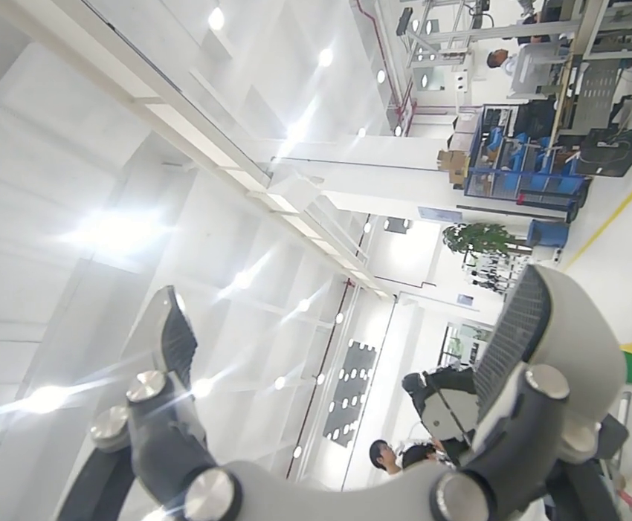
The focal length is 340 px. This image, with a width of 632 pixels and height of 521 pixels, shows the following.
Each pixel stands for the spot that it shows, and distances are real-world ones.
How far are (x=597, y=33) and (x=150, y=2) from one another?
460.3 cm

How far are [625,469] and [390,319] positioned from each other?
5988 millimetres

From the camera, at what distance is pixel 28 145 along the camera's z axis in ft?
12.84

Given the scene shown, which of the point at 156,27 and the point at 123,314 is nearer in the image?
the point at 156,27

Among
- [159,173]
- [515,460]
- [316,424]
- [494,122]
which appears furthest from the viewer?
[316,424]

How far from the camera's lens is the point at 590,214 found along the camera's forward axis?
3706 millimetres

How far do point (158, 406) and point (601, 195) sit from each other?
15.830 ft

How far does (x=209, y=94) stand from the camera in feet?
15.24

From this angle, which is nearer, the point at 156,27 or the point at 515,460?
the point at 515,460

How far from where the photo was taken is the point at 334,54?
5957mm

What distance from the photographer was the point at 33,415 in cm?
428.3

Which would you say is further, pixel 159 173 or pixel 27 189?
pixel 159 173

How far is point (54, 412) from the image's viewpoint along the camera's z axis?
4499mm

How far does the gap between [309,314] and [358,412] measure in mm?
2542

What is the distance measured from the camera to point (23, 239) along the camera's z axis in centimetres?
400.7

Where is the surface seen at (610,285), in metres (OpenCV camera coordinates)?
(2.559, 0.214, 2.678)

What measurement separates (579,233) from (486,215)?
1.30m

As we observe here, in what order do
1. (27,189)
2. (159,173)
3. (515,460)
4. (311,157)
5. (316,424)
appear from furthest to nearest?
(316,424), (311,157), (159,173), (27,189), (515,460)

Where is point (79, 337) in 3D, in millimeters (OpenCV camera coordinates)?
(-3071, 1019, 4558)

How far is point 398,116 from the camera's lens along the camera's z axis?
7.20 meters

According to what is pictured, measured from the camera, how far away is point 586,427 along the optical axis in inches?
2.63

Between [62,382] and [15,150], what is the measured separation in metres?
2.83

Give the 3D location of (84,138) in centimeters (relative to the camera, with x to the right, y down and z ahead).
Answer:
(-278.4, -147.6, 425.7)
